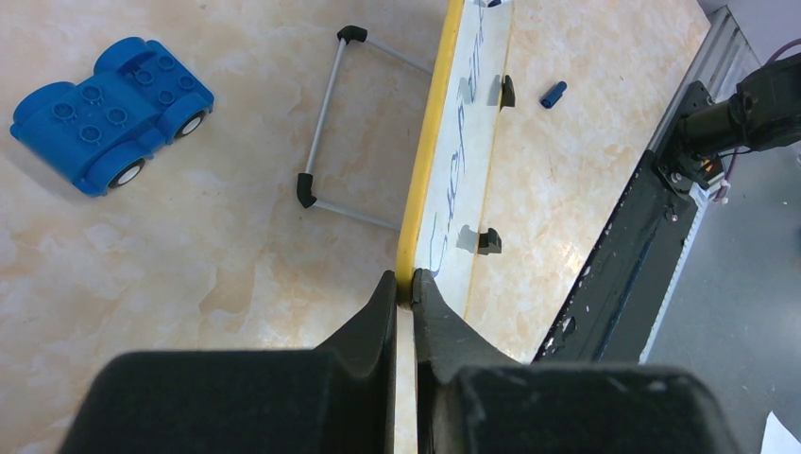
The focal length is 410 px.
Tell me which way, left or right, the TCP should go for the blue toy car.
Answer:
Left
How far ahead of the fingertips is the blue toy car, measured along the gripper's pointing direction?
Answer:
Roughly 100 mm
